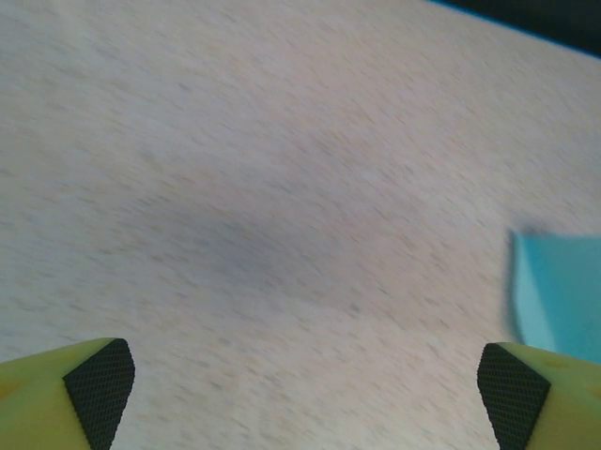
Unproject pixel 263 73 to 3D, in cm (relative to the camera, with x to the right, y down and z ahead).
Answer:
(-3.5, -14.3, 34.5)

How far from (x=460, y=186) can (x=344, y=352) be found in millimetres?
191

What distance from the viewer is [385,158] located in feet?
1.089

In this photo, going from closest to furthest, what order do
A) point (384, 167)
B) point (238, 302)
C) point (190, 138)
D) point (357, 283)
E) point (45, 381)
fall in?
point (45, 381)
point (238, 302)
point (357, 283)
point (190, 138)
point (384, 167)

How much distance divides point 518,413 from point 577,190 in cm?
38.3

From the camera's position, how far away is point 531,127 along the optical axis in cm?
39.5

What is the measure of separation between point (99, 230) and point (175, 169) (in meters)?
0.071

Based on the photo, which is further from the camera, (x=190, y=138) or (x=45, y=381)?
(x=190, y=138)

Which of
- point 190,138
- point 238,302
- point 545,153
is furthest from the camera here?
point 545,153

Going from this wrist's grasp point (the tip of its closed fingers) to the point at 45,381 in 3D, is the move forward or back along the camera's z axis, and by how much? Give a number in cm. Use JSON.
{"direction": "back", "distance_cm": 2.5}

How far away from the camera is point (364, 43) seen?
0.396 m

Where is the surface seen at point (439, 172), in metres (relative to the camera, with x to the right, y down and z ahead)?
(0.130, -0.049, 0.339)

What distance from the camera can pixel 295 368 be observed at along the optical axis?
9.44 inches

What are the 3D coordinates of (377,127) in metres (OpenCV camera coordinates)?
(0.073, -0.092, 0.346)

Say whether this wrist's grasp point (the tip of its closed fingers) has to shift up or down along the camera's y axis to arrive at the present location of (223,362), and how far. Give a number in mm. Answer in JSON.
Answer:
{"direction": "down", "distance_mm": 54}

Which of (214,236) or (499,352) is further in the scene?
(214,236)

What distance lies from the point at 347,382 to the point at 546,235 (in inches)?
9.23

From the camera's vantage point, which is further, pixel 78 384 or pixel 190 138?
pixel 190 138

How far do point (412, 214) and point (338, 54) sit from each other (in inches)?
7.46

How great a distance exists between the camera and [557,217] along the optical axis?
34.7 cm

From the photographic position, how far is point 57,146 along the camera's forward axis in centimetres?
27.0

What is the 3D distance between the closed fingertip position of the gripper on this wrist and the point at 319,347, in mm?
164

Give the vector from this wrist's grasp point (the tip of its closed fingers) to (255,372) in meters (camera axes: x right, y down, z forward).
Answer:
(-0.030, 0.061, 0.141)

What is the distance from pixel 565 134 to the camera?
1.323ft

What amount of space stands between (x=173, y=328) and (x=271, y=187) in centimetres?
12.9

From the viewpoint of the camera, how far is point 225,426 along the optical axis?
218 mm

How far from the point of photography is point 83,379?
0.244 ft
